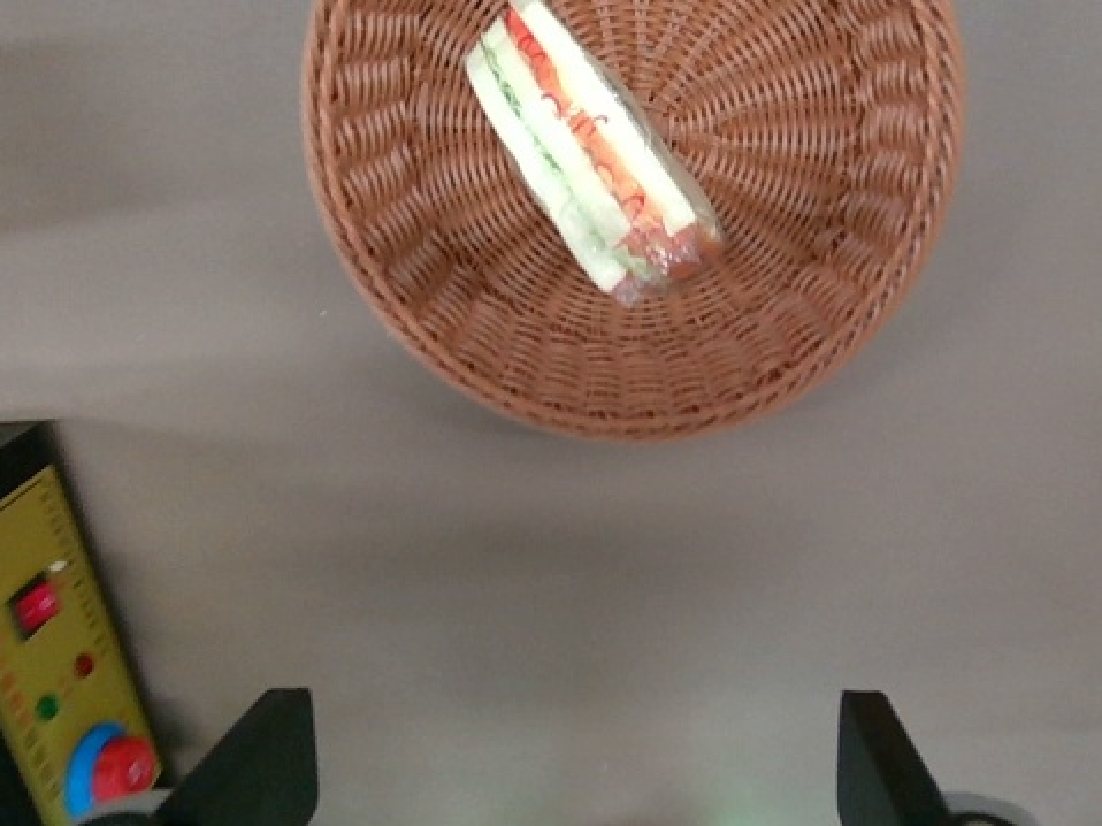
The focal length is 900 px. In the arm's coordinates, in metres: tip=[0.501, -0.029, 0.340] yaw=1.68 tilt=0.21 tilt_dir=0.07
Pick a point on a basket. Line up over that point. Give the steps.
Basket: pixel (829, 268)
Spot straight below the gripper: (627, 281)
Offset right in the picture ≈ 0.103 m
Offset up in the picture ≈ 0.012 m
Picture right, in the arm's axes = (cos(yaw), sin(yaw)) = (cos(1.68), sin(1.68)) = (-0.109, 0.994)
Picture up, in the arm's axes = (-sin(yaw), cos(yaw)) = (-0.994, -0.109)
Move = offset right × picture right + offset up × picture up = 0.103 × (-0.109, 0.994) + 0.012 × (-0.994, -0.109) = (-0.023, 0.101) m
Target = tip + move = (0.501, -0.029) + (-0.023, 0.101) = (0.478, 0.072) m
Length of the move = √((-0.023)² + 0.101²) = 0.104 m
Lined up to begin with (within 0.02 m)? 0.104 ≥ 0.02, so no
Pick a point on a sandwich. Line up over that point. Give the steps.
Sandwich: pixel (592, 143)
Spot straight below the gripper: (627, 281)
Offset right in the picture ≈ -0.010 m
Offset up in the picture ≈ 0.080 m
Picture right, in the arm's axes = (cos(yaw), sin(yaw)) = (cos(1.68), sin(1.68)) = (-0.109, 0.994)
Picture up, in the arm's axes = (-sin(yaw), cos(yaw)) = (-0.994, -0.109)
Move = offset right × picture right + offset up × picture up = -0.010 × (-0.109, 0.994) + 0.080 × (-0.994, -0.109) = (-0.078, -0.019) m
Target = tip + move = (0.501, -0.029) + (-0.078, -0.019) = (0.423, -0.048) m
Length of the move = √((-0.078)² + (-0.019)²) = 0.080 m
Lined up to begin with (within 0.02 m)? 0.080 ≥ 0.02, so no
